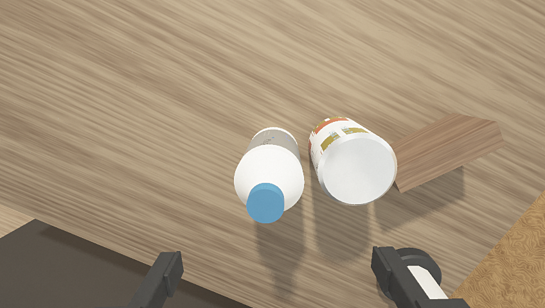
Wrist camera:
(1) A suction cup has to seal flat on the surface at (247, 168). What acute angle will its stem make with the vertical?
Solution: 56°
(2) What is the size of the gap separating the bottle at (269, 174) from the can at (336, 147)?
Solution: 1.3 centimeters
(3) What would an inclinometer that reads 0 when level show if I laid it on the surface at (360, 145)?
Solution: 0°
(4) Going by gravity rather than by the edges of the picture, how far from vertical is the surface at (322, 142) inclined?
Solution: 0°
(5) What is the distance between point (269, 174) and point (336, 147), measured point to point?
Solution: 6.7 centimeters
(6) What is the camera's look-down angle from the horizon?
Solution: 73°
